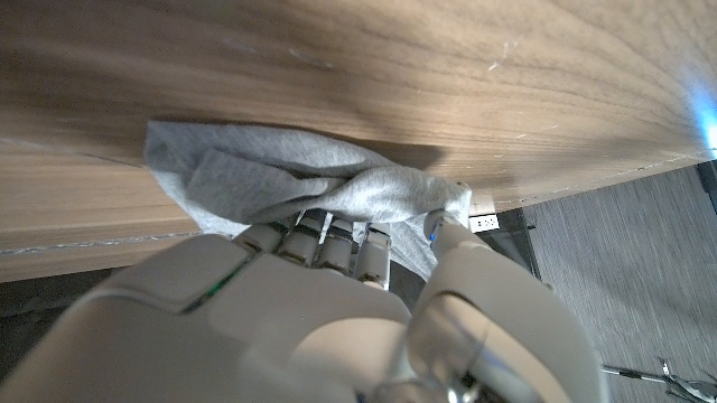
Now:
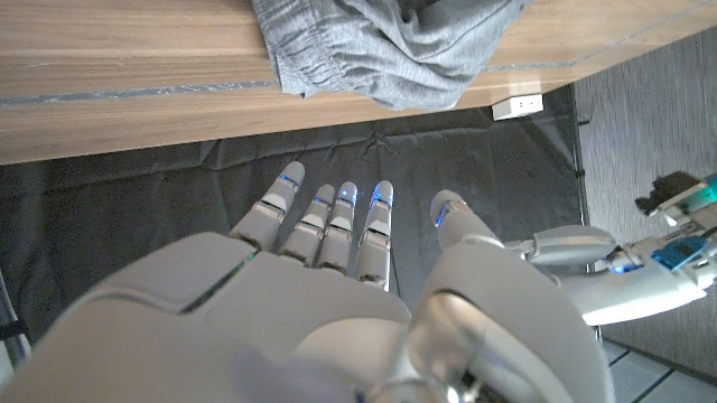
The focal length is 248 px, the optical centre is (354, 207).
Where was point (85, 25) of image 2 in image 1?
out of view
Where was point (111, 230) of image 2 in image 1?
out of view
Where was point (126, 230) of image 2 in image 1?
out of view
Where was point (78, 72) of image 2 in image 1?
out of view
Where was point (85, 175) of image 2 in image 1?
out of view
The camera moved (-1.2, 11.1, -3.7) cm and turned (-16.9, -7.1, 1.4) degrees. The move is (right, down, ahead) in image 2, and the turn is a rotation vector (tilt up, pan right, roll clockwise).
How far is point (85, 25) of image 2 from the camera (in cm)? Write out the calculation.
Same point in image 1: out of view, so can't triangulate
Depth: about 18.7 cm
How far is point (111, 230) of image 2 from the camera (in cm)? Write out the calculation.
Same point in image 1: out of view, so can't triangulate
Depth: about 48.9 cm
